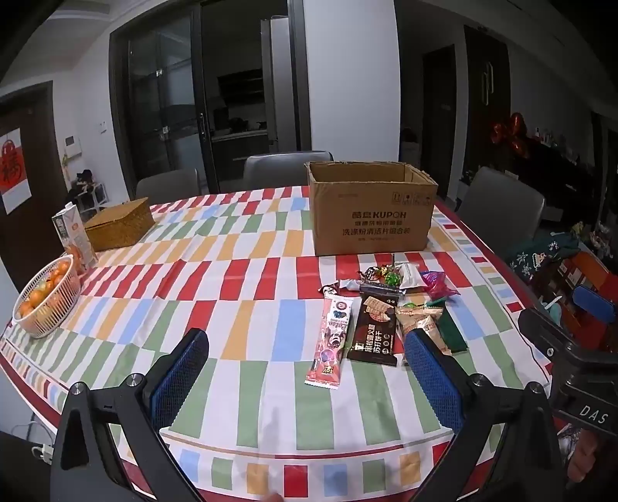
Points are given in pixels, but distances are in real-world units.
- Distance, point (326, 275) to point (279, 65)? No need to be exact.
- Around 161 centimeters.
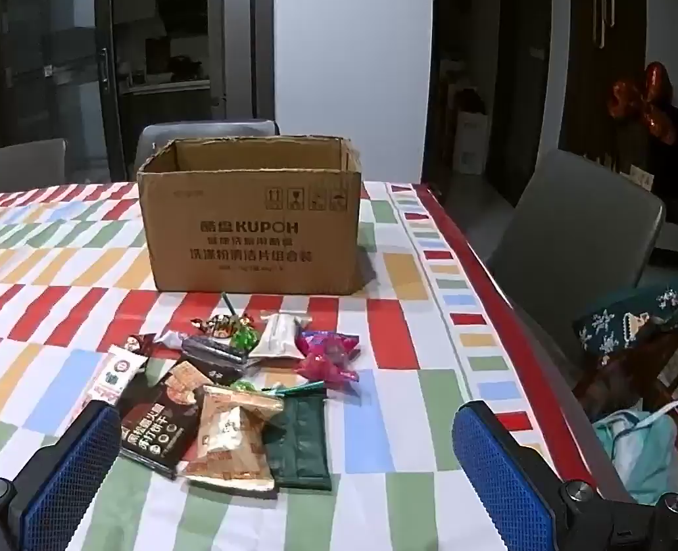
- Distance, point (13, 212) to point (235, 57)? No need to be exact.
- Around 118 centimeters.
